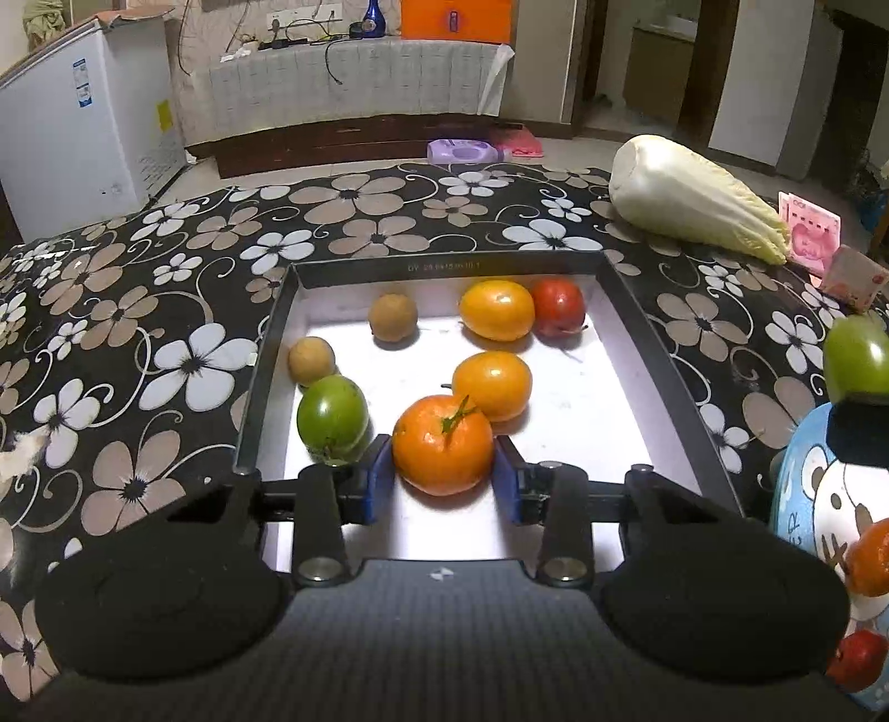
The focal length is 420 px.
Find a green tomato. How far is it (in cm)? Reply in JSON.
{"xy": [331, 415], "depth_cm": 16.1}
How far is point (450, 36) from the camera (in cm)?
123.2
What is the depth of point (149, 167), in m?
1.287
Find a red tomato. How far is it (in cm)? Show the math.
Pixel: (560, 306)
Edge pixels: (555, 278), (563, 337)
Size in the image = sqrt((563 - 555)^2 + (337 - 278)^2) = 60 px
True size ≈ 3.2 cm
Depth = focal length * true size / size in the image = 420 * 3.2 / 60 = 22.4 cm
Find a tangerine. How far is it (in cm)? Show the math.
Pixel: (443, 440)
Edge pixels: (443, 395), (443, 495)
Size in the image = 495 - 395 = 100 px
True size ≈ 3.8 cm
Depth = focal length * true size / size in the image = 420 * 3.8 / 100 = 16.0 cm
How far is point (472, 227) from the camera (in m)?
0.317
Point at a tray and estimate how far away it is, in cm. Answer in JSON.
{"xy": [612, 404], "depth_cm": 19.7}
